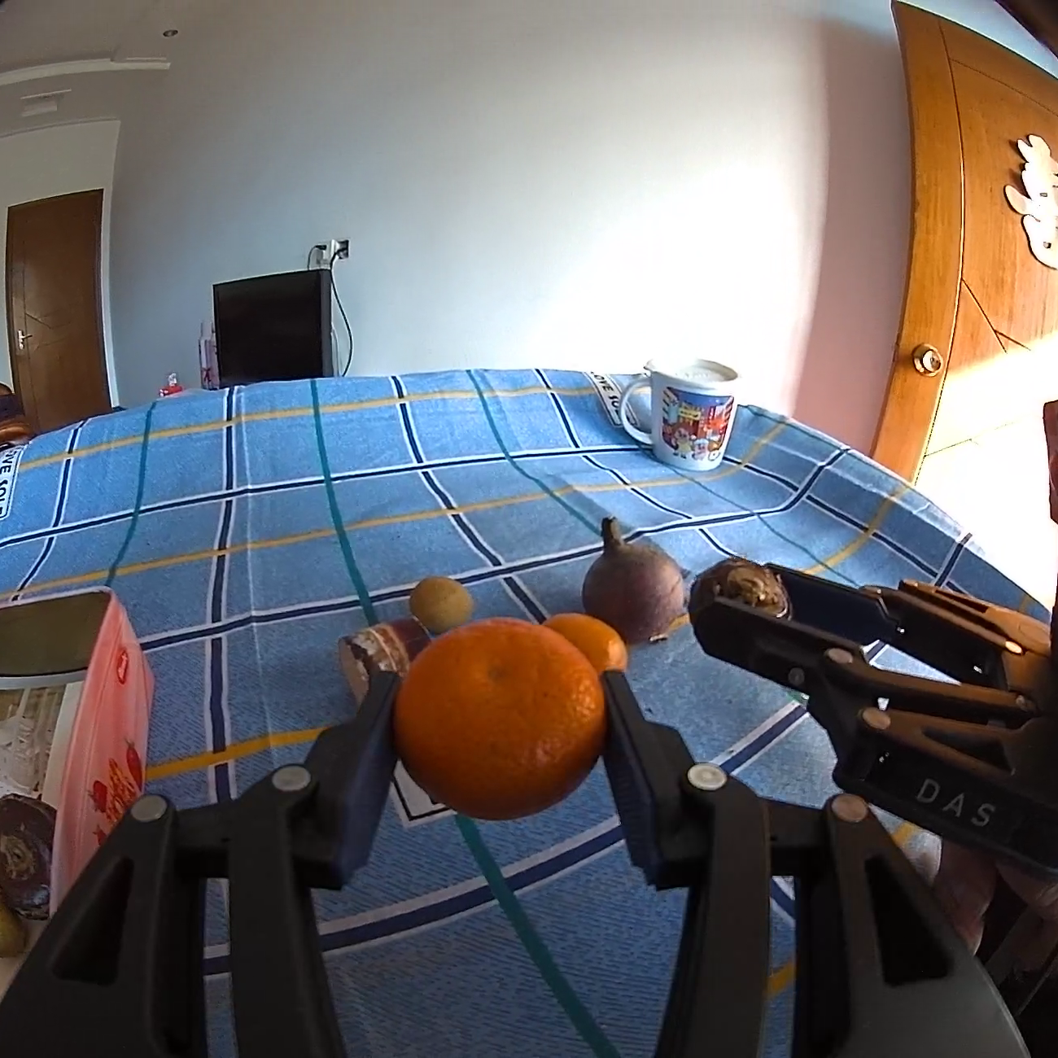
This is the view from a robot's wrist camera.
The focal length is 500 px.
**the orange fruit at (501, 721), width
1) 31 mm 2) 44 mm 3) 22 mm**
2

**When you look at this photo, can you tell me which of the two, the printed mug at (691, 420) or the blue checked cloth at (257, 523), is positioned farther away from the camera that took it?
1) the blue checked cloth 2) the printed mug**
2

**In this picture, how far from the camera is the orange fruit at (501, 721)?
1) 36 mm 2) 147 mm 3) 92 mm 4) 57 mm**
3

